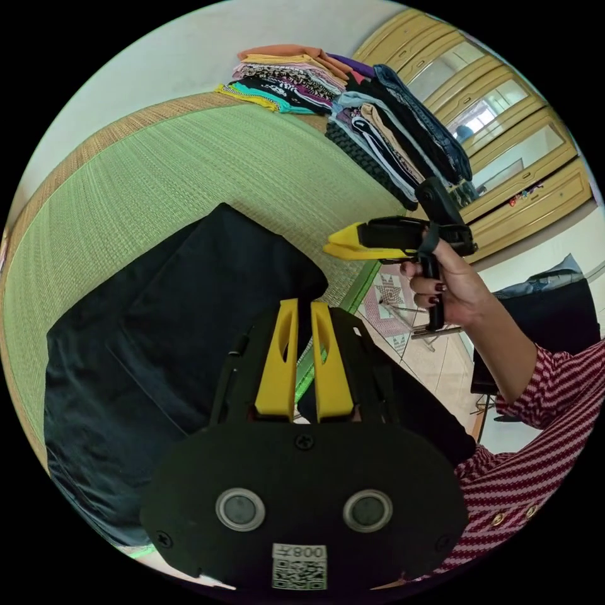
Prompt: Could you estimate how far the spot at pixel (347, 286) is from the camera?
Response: About 27.4 cm

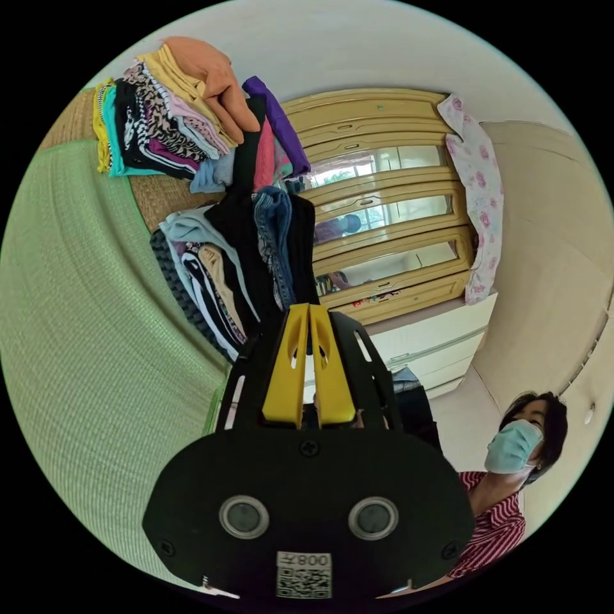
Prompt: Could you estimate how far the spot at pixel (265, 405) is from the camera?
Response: About 6.4 cm

